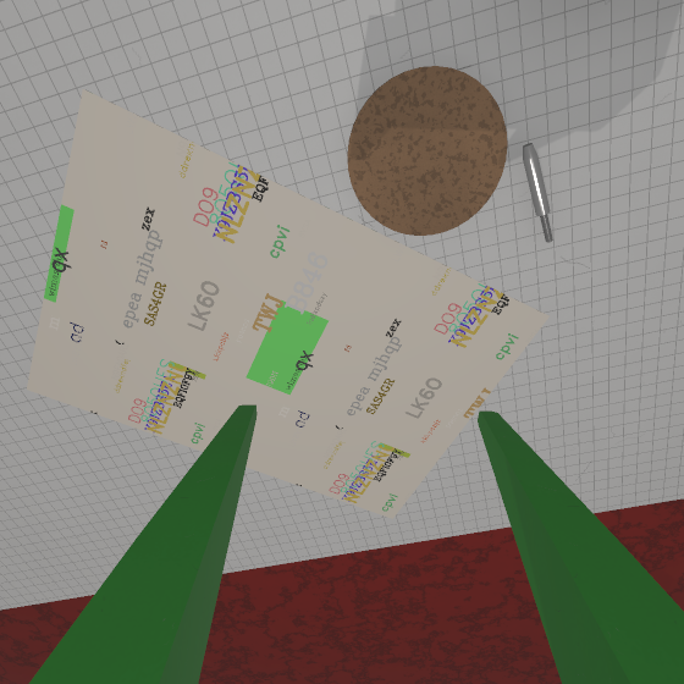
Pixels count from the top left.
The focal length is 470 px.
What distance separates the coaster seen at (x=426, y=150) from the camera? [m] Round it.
0.25 metres
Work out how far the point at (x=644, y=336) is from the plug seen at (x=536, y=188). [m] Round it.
0.13 metres
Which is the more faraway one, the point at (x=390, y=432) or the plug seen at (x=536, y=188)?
the point at (x=390, y=432)
